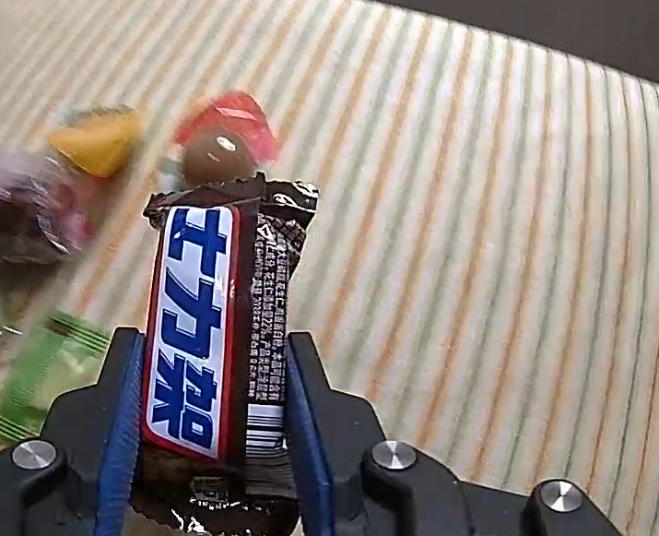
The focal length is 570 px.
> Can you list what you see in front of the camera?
Chocolate bar, wrapped sweets, striped cloth, gripper jaws
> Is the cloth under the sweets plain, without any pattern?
No, the cloth has stripes.
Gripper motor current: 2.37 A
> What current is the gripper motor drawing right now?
The gripper motor is drawing 2.37 A.
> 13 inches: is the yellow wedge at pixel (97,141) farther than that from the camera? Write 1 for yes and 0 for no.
0
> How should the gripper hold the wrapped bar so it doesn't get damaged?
Gently, by its sides
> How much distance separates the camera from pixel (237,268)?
4.6 inches
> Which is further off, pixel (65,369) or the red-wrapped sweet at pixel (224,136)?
the red-wrapped sweet at pixel (224,136)
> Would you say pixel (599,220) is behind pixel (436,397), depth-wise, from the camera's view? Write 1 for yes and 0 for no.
1
